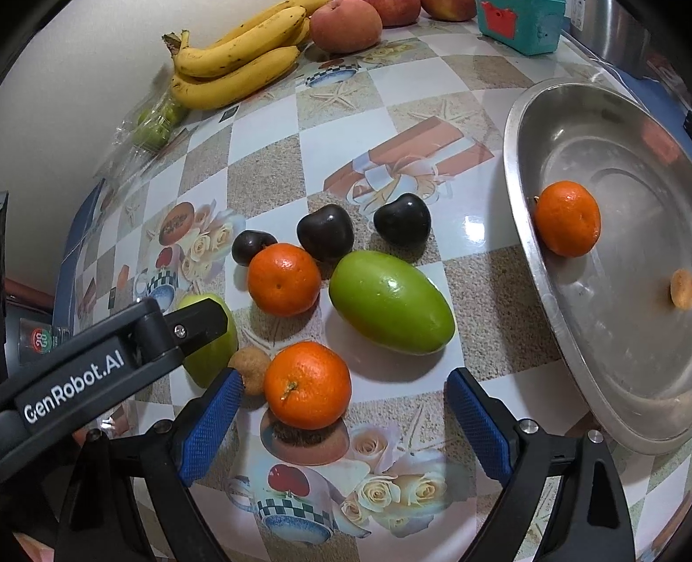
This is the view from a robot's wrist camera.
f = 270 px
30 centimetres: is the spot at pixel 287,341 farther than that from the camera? Nope
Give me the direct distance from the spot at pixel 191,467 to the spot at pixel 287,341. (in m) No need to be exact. My estimate is 0.09 metres.
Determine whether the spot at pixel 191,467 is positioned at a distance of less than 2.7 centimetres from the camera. Nope
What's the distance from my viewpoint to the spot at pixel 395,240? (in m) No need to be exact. It's roughly 0.12 metres from the lens.
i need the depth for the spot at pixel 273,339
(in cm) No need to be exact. Somewhere near 14 centimetres.
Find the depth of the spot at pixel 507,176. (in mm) It's about 95 millimetres away.
